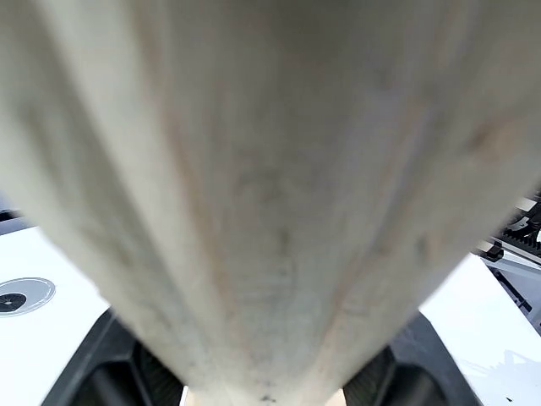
Please determine whether point 210,282 is closer to the camera than point 40,299.
Answer: Yes
If you measured straight from point 40,299 to point 134,289 with a ruler, what would you get (centimeters)? Roughly is fine. Say it as you would aloud.
Answer: Twenty-six centimetres
Tell me if point 370,293 is beyond 10 centimetres from the camera.
Answer: No
How far into the scene is point 434,16, counting from the camera (centimeters)? Roughly is fine. Say it as you would aloud.
Answer: Eight centimetres
